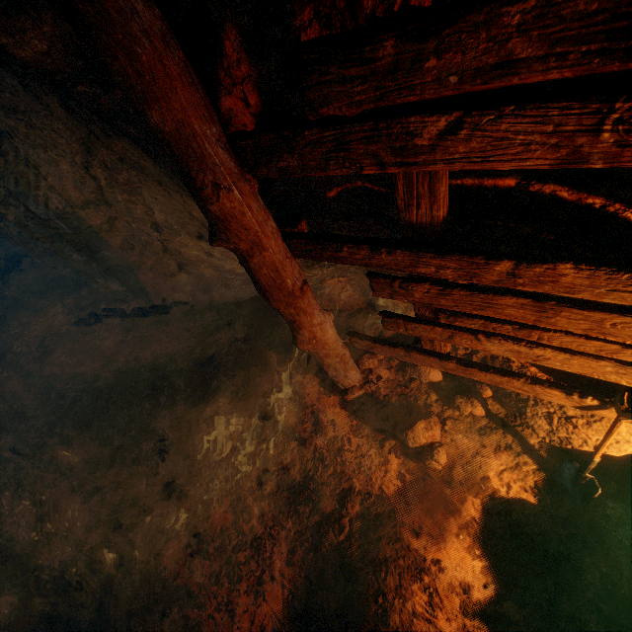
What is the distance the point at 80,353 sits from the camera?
625cm

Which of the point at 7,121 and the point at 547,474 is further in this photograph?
the point at 7,121

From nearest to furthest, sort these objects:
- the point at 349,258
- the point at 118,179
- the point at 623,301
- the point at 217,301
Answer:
1. the point at 623,301
2. the point at 349,258
3. the point at 118,179
4. the point at 217,301

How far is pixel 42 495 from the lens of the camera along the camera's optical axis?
4.62m

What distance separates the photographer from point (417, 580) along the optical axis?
2668 mm

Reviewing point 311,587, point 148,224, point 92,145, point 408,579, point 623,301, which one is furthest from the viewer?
point 148,224

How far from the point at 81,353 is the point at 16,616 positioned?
3917 millimetres

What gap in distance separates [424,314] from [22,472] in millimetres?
6643

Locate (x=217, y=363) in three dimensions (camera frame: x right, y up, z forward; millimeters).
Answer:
(-1517, -739, 4879)

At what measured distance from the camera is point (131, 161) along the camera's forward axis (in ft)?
10.9

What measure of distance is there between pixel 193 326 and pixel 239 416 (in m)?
2.15

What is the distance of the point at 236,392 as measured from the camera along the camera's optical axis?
443 centimetres

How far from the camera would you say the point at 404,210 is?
64.1 inches

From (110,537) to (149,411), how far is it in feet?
5.18

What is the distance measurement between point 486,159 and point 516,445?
9.45 ft

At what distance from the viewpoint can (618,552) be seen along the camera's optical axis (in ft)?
8.04

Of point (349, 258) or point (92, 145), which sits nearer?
point (349, 258)

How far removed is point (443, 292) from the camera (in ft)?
6.42

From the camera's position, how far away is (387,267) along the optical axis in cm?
196

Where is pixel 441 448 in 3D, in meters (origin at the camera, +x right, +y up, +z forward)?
(1.28, -1.35, 3.21)

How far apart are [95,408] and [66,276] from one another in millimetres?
4343

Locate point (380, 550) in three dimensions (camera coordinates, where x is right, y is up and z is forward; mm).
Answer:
(599, -2173, 2928)
